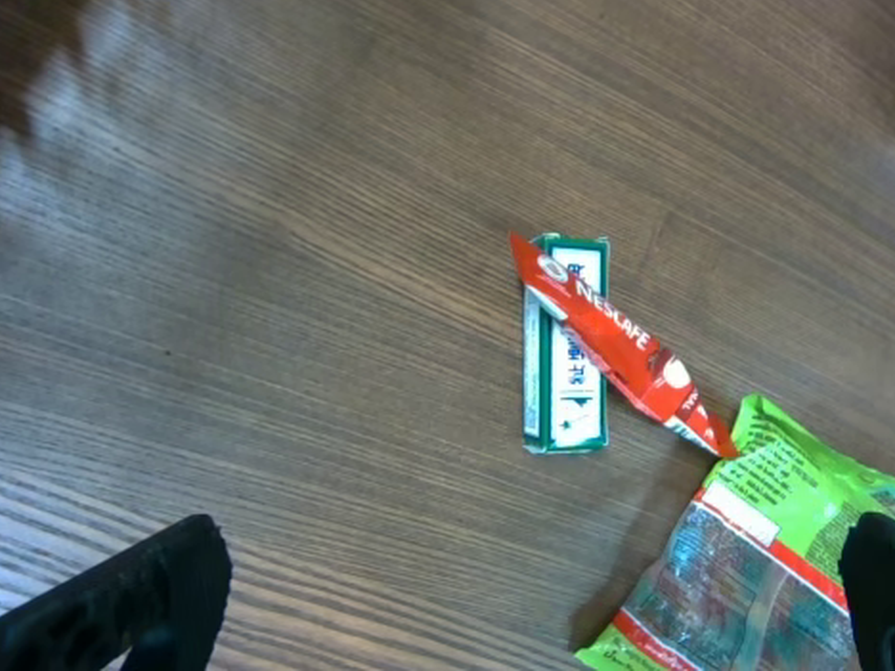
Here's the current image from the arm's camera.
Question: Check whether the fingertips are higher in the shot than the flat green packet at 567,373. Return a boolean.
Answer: False.

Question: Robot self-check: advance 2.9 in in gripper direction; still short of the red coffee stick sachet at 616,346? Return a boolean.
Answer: True

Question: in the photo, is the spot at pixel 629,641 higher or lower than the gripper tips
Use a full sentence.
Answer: In the photo, the spot at pixel 629,641 appears lower than the gripper tips.

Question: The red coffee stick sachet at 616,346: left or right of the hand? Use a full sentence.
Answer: The red coffee stick sachet at 616,346 is positioned to the gripper's right.

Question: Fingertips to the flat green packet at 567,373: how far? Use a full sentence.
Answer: Right now, the flat green packet at 567,373 is 178 mm from the gripper tips.

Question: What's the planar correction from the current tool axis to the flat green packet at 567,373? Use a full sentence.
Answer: In the tool frame, pointing the fingers straight at the flat green packet at 567,373 calls for a shift of 12 mm right and 65 mm down.

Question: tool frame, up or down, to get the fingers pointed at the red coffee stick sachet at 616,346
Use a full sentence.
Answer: In the gripper's own frame, the vertical direction toward the red coffee stick sachet at 616,346 is down.

